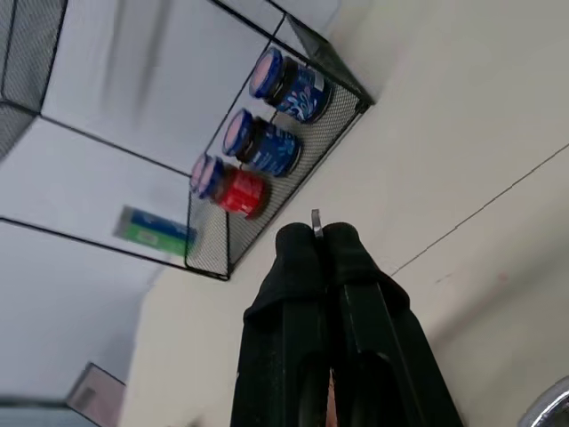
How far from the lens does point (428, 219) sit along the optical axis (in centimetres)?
23.3

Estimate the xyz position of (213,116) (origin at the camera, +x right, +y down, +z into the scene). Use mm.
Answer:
(-109, -157, 567)

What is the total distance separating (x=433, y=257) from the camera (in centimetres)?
22.0

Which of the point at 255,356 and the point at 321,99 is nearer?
the point at 255,356

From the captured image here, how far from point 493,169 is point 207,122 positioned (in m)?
0.459

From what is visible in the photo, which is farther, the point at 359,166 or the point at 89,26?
the point at 89,26

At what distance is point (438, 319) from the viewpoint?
0.662 feet

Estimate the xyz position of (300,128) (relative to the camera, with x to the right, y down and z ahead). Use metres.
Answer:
(0.025, -0.107, 0.440)

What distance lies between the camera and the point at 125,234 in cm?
56.8

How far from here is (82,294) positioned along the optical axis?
2.854 feet

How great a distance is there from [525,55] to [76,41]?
0.526m

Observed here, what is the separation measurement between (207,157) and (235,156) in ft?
0.277

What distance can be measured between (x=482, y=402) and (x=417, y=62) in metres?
0.258

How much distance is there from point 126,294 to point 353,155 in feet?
2.515

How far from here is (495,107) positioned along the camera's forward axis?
219 millimetres

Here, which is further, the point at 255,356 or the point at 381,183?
the point at 381,183

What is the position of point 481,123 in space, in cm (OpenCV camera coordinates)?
(12.9, -5.8, 22.4)

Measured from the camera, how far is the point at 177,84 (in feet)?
1.737

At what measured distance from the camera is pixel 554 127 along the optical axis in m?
0.185

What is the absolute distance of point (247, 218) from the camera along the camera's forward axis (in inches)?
17.91

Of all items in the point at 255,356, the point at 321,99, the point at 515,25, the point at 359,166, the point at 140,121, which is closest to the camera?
the point at 255,356

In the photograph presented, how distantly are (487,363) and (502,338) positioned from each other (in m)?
0.015

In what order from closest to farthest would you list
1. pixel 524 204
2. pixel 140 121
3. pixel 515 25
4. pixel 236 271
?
pixel 524 204
pixel 515 25
pixel 236 271
pixel 140 121
